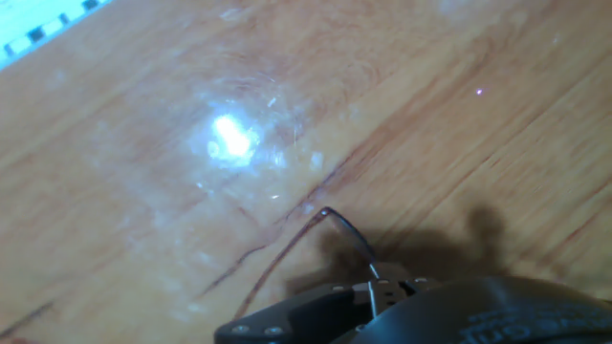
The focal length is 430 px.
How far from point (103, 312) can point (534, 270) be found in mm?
335

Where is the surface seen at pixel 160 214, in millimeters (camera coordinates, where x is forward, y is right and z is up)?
(326, -114, -31)

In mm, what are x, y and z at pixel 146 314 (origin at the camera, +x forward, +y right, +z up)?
(323, -123, -105)

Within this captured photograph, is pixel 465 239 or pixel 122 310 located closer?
pixel 122 310

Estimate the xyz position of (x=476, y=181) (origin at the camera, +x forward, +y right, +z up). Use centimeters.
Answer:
(34.9, 13.2, -0.6)

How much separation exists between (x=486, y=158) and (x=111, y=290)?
0.31 metres

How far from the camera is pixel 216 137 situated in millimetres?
332

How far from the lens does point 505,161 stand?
351 mm

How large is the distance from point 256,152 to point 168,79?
0.282ft

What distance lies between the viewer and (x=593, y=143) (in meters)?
0.36

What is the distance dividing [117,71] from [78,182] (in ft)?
0.29

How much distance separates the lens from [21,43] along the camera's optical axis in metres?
0.32

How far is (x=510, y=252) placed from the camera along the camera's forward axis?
1.148 feet

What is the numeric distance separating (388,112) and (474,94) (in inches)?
2.84

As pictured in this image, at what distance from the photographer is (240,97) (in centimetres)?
33.4

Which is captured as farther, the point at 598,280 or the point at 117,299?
the point at 598,280

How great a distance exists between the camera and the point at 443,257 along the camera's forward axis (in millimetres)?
345

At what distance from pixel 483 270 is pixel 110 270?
0.29m

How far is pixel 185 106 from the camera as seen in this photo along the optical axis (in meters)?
0.33

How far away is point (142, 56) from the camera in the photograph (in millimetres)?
328

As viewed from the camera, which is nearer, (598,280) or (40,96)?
(40,96)
